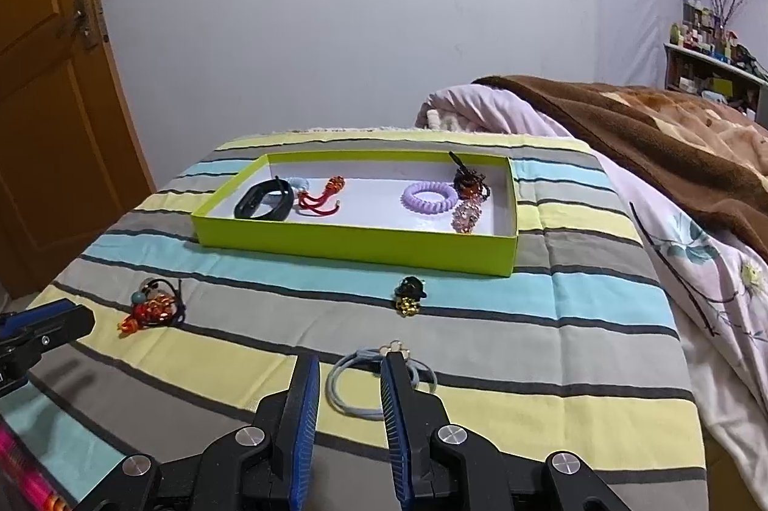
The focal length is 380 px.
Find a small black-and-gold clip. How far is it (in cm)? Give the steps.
Pixel: (408, 295)
Edges: (399, 314), (418, 278)
Size in pixels = √((418 − 399)² + (314 − 278)²) = 41 px
True size ≈ 2.7 cm
Depth = focal length × true size / size in pixels = 380 × 2.7 / 41 = 25.0 cm
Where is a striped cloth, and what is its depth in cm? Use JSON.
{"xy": [472, 325], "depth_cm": 22.3}
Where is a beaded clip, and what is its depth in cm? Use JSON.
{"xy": [469, 182], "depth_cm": 34.0}
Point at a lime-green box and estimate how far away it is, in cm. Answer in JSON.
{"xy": [350, 243], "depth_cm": 27.8}
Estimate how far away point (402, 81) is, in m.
1.320
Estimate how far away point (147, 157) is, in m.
1.330
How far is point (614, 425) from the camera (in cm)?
14.7
